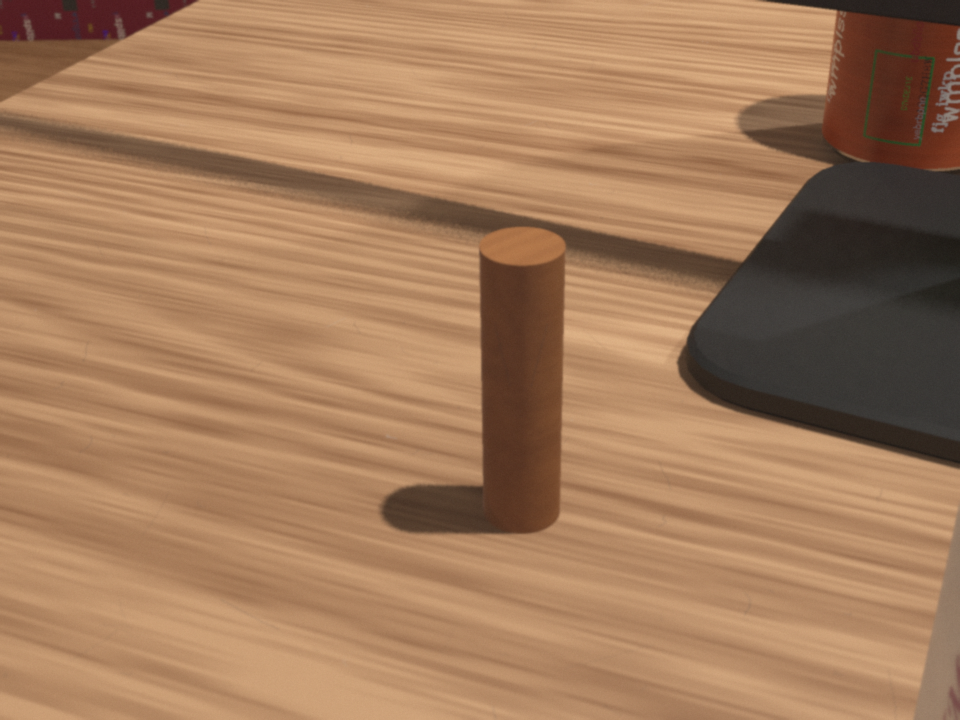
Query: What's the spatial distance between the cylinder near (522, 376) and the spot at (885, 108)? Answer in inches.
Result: 10.1 inches.
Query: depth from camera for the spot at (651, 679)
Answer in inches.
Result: 11.3 inches.
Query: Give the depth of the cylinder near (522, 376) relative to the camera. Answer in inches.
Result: 12.0 inches.
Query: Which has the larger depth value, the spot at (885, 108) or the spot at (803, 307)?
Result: The spot at (885, 108).
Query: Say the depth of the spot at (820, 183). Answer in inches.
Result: 18.9 inches.
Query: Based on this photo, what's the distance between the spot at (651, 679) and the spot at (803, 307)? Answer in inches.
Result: 6.1 inches.
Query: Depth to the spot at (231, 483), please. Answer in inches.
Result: 13.7 inches.
